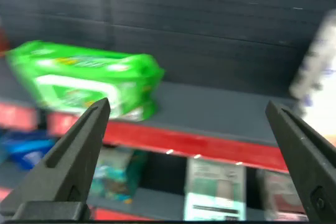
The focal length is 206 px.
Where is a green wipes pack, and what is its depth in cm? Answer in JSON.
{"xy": [84, 81], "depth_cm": 28.9}
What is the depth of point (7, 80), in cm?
40.4
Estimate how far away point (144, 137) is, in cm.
34.6
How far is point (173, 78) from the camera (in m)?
0.462
